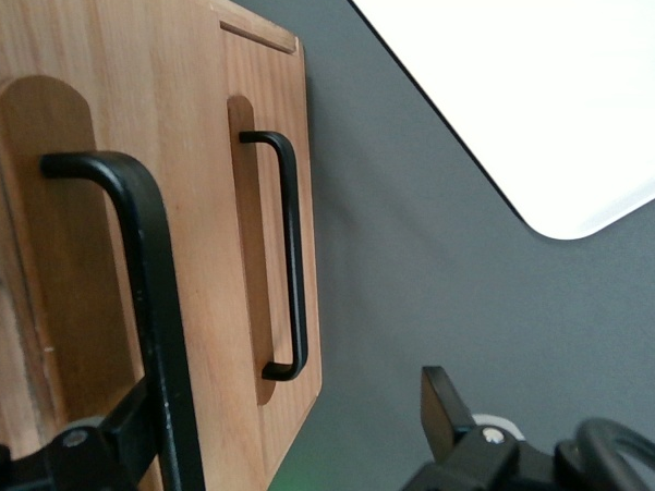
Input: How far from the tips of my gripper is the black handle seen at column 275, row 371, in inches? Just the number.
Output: 5.7
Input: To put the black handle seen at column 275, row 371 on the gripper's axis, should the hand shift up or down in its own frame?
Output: down
